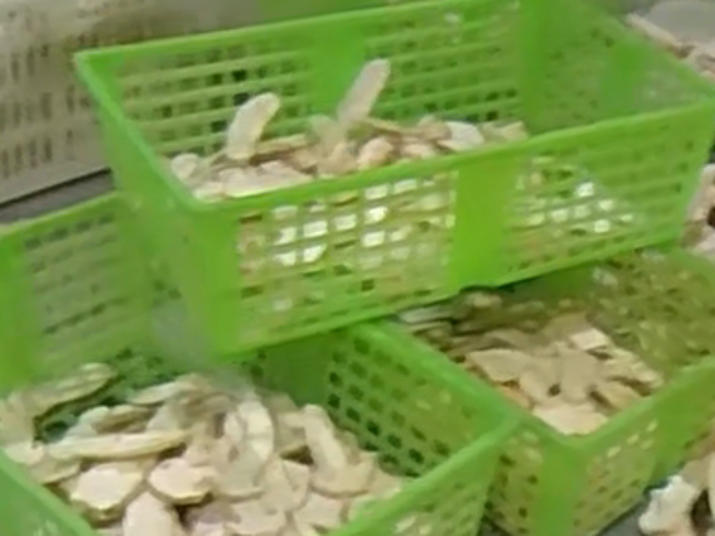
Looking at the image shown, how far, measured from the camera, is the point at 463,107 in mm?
895

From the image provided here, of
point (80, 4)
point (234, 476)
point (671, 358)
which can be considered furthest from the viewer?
point (80, 4)

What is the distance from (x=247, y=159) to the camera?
2.618 feet

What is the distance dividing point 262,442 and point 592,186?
0.803ft

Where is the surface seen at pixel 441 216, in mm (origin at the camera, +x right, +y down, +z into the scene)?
(47, -29, 695)

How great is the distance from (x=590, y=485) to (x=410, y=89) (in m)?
0.327

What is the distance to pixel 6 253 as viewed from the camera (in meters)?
0.796

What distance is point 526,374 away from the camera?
0.758 metres

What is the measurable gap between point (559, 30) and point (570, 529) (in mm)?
381

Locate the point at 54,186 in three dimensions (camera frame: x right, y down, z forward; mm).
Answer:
(-245, -65, 1049)

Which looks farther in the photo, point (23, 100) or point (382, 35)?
point (23, 100)

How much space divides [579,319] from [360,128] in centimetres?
19.3

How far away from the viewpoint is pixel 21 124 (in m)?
0.998

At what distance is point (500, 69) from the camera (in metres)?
0.892

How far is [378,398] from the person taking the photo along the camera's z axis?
712mm

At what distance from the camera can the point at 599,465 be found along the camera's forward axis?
0.660 m

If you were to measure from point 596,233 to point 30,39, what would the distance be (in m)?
0.462

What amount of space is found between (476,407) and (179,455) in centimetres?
16.4

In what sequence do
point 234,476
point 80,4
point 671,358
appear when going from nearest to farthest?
point 234,476 < point 671,358 < point 80,4

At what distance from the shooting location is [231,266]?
649 millimetres

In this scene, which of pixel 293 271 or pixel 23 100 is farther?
pixel 23 100

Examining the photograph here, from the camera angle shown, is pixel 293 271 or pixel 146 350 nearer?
pixel 293 271

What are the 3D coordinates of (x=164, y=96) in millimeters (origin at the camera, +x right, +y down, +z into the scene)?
(-116, -104, 780)
